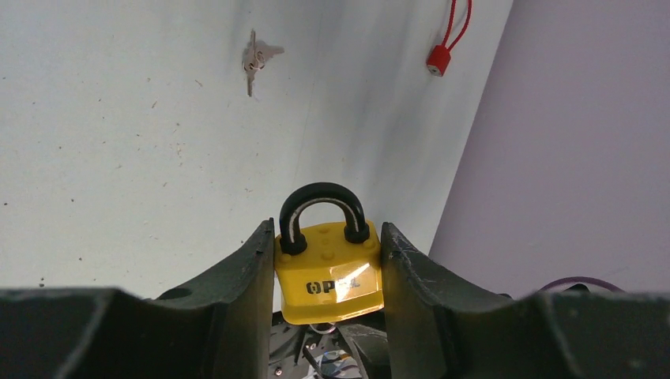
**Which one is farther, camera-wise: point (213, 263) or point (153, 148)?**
point (213, 263)

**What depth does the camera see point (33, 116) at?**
7.8 inches

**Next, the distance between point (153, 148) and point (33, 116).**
2.8 inches

